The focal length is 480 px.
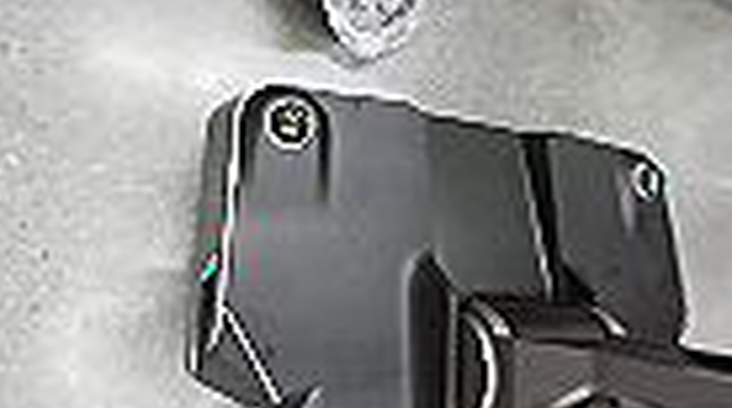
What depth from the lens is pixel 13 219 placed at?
0.689 meters

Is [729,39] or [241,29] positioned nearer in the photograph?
[241,29]

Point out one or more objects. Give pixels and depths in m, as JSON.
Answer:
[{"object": "crumpled whitish bag", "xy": [384, 2], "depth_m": 0.851}]

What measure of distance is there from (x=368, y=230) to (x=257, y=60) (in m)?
0.447

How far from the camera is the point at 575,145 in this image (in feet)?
2.267

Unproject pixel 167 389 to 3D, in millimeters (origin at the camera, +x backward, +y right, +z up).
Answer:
(-734, -295, -276)

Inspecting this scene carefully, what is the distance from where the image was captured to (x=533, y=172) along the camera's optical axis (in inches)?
26.83

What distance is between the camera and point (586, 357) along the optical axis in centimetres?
38.3

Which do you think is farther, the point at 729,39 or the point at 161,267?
the point at 729,39

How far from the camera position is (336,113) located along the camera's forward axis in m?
0.552

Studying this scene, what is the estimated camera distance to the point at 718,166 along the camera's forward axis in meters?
1.277

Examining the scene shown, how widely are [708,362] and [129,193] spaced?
2.416 ft

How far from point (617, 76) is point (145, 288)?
1.140 meters

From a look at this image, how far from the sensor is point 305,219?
1.676 ft

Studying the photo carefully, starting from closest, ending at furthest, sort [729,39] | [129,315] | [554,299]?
[554,299]
[129,315]
[729,39]

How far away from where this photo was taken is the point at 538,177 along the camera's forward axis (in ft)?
2.208

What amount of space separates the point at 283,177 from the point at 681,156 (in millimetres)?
1161

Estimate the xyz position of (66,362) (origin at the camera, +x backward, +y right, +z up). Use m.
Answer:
(-0.697, -0.419, -0.223)
